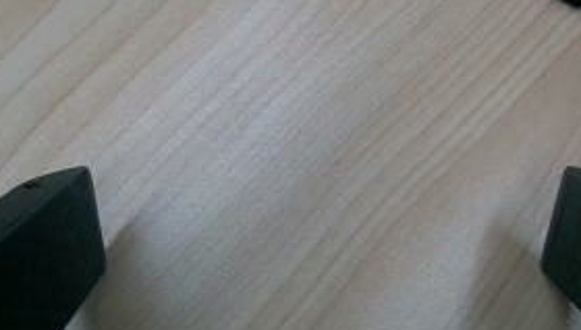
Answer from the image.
What is the depth value of the spot at <318, 7>?
A: 13 cm
B: 23 cm
A
How far does the camera sit from the spot at <478, 57>?
A: 12 cm
B: 1 cm
C: 5 cm
D: 3 cm
A
i need the depth for the spot at <449, 301>
A: 41 cm
B: 19 cm
C: 87 cm
D: 9 cm
D
I'd like the distance from the camera to the spot at <185, 144>.
A: 11 cm
B: 8 cm
A
Quick one: depth of the spot at <113, 115>?
A: 43 cm
B: 11 cm
C: 22 cm
D: 6 cm
B
Could you estimate how far the spot at <322, 129> is from the camera?
A: 33 cm
B: 23 cm
C: 16 cm
D: 11 cm
D
Is the spot at <266, 245> less than 20 cm away from where the picture was taken?
A: No
B: Yes
B
